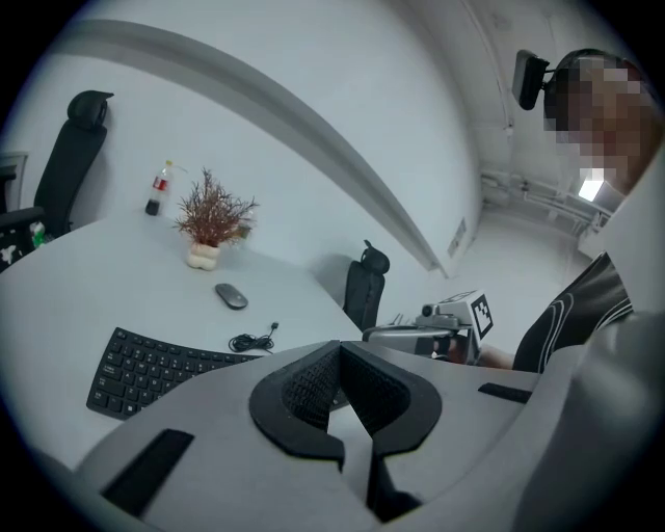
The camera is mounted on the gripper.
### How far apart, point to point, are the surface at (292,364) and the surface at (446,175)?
approx. 70.5 in

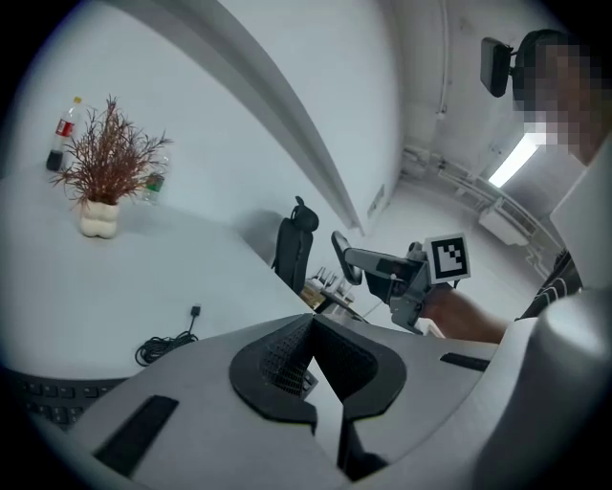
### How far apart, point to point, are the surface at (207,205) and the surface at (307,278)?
approx. 67.0 in

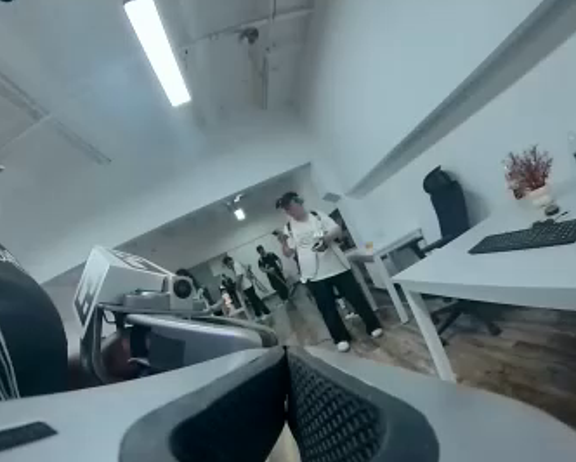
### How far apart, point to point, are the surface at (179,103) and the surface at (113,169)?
approx. 68.3 in

